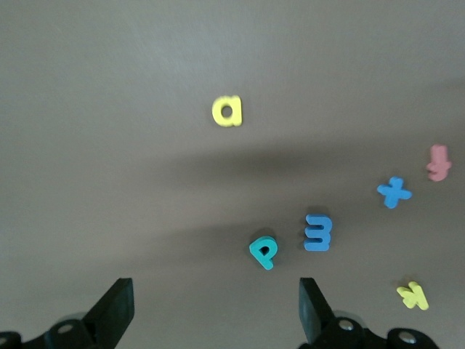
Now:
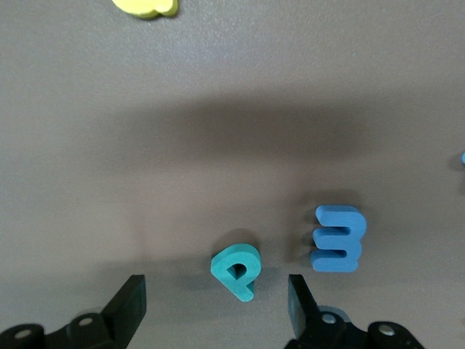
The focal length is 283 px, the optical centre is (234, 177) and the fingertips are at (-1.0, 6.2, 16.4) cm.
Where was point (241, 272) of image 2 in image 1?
[266, 251]
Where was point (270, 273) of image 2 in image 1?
[282, 252]
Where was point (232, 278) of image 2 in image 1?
[261, 255]
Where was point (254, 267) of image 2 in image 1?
[273, 248]
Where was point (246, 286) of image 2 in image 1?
[269, 260]
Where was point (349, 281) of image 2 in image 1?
[325, 256]
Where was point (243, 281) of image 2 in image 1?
[267, 257]
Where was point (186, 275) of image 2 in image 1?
[235, 253]
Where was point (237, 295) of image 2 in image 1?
[263, 266]
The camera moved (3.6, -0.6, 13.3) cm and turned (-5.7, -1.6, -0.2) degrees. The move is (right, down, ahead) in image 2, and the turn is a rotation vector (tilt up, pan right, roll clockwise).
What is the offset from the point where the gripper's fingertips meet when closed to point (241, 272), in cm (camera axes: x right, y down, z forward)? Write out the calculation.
In image 1: (266, 251)
Lens distortion: small
Corrected for the turn = (266, 251) rotated by (5.7, 1.6, 0.2) degrees = (273, 222)
Shift in y = 222 − 272 = -50 px
Pixels from centre = 222 − 177 = 45 px
Depth = (focal length × move down − pixels from centre × move ahead) ÷ shift = (283 × (-0.6) − 45 × 13.3) ÷ (-50) = (-169.8 − 598.5) ÷ (-50) = -768.3 ÷ (-50) = 15.4 cm
Right of the camera = (x − centre x) × depth ÷ focal length = (241 − 234) × 15.4 ÷ 283 = 0.4 cm
Down from the camera = (y − centre y) × depth ÷ focal length = (272 − 177) × 15.4 ÷ 283 = 5.2 cm
From the fingertips = (right, down, depth) − fingertips = (0.4, 5.2, 15.4) − (-1.0, 6.2, 16.4) = (1.4, -1.0, -1.0) cm
Between the fingers? maybe
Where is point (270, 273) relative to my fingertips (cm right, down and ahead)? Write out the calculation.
In image 1: (282, 252)
Lens distortion: small
Corrected for the turn = (282, 252) rotated by (5.7, 1.6, 0.2) degrees = (289, 223)
Shift in y = 223 − 273 = -50 px
Pixels from centre = 223 − 177 = 46 px
Depth = (focal length × move down − pixels from centre × move ahead) ÷ shift = (283 × (-0.6) − 46 × 13.3) ÷ (-50) = (-169.8 − 611.8) ÷ (-50) = -781.6 ÷ (-50) = 15.6 cm
Right of the camera = (x − centre x) × depth ÷ focal length = (270 − 234) × 15.6 ÷ 283 = 2.0 cm
Down from the camera = (y − centre y) × depth ÷ focal length = (273 − 177) × 15.6 ÷ 283 = 5.3 cm
From the fingertips = (right, down, depth) − fingertips = (2.0, 5.3, 15.6) − (-1.0, 6.2, 16.4) = (3.0, -0.9, -0.8) cm
Between the fingers? maybe
